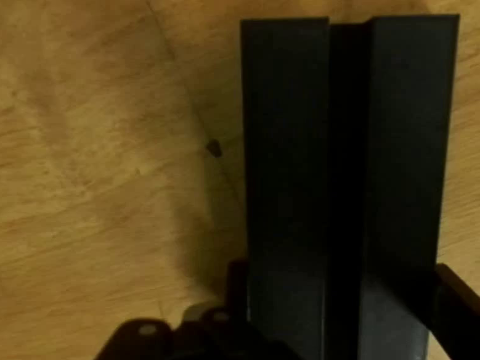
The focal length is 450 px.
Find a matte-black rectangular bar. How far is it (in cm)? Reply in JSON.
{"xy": [284, 44], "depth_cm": 12.5}
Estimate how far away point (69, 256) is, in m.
0.168
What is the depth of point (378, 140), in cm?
13.6
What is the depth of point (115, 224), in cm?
16.5
